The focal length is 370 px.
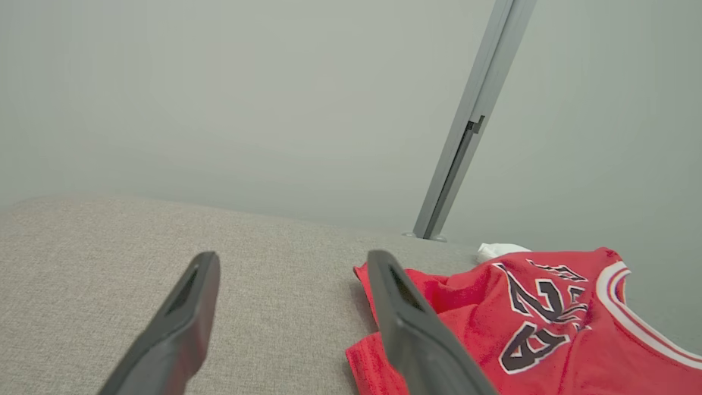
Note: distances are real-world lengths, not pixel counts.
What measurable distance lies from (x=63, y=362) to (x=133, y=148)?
56.8cm

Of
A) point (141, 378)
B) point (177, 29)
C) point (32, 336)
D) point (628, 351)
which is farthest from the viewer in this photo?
point (177, 29)

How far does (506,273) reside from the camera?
1.031 feet

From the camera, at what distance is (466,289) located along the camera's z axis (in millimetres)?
295

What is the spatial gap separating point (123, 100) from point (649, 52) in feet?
3.152

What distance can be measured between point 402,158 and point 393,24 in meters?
0.237

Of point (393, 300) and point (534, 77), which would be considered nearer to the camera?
point (393, 300)

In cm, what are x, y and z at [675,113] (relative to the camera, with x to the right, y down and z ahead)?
(63.5, -16.3, 80.4)

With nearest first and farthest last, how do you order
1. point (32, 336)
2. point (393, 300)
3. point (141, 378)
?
1. point (141, 378)
2. point (393, 300)
3. point (32, 336)

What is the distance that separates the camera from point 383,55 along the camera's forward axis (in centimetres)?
68.9

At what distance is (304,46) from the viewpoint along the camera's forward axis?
0.663m

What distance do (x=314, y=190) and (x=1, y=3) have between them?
24.68 inches

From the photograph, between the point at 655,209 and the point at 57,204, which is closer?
the point at 57,204

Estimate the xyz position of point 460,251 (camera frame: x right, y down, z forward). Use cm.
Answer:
(14.3, 7.2, 50.6)

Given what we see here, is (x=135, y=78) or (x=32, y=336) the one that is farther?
(x=135, y=78)

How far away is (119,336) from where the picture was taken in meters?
0.235

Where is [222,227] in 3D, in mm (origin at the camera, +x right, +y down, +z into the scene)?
(-149, 34, 417)

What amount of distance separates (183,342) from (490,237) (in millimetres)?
883

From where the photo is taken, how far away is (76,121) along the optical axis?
2.123 ft

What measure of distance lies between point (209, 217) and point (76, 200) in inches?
6.65

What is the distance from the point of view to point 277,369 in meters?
0.242

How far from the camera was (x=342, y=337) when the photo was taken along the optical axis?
286 mm

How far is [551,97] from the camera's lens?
0.765m
